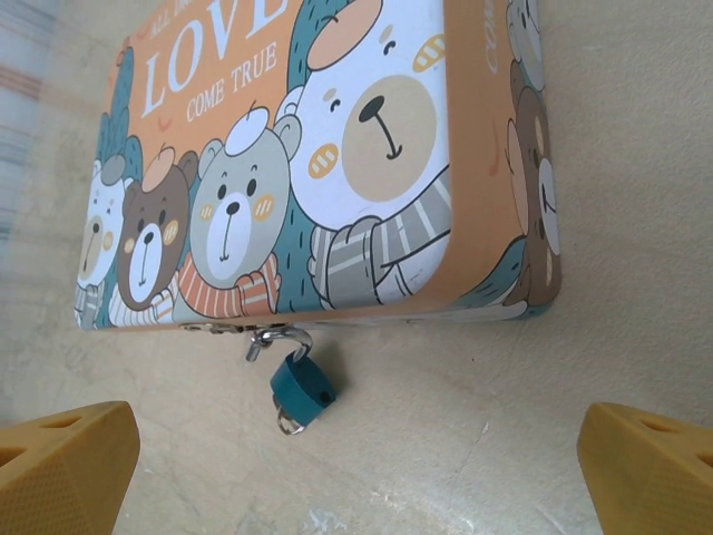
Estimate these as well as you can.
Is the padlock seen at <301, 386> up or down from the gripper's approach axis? You'd move down.
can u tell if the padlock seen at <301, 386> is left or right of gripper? Looks like left.
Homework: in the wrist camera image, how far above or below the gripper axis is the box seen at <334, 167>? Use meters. Target offset 0.052 metres up.
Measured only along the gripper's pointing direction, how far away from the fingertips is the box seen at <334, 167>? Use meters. Estimated 0.023 metres.
